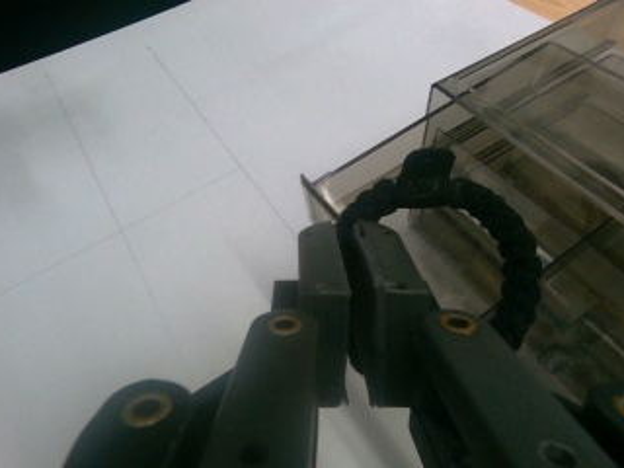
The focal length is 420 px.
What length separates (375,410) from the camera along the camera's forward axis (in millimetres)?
203

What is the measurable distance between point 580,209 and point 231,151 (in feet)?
0.753

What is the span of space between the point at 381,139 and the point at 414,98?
0.051 meters

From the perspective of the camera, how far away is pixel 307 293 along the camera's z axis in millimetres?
80

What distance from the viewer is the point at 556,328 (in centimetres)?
18.5

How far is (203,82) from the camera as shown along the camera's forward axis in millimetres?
358

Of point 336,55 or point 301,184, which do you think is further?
point 336,55

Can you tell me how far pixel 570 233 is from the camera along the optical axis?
0.155 meters

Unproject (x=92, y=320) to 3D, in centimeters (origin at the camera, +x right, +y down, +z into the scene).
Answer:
(-12.7, 5.0, 24.3)

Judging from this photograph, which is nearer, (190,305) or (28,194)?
(190,305)

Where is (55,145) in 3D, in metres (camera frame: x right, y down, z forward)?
(-0.203, -0.070, 0.330)

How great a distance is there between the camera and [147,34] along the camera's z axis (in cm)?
40.6

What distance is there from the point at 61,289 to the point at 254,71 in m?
0.228

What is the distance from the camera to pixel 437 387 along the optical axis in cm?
6.5

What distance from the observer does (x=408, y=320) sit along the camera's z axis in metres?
0.078

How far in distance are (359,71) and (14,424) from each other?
0.330 metres

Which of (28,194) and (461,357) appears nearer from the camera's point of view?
(461,357)
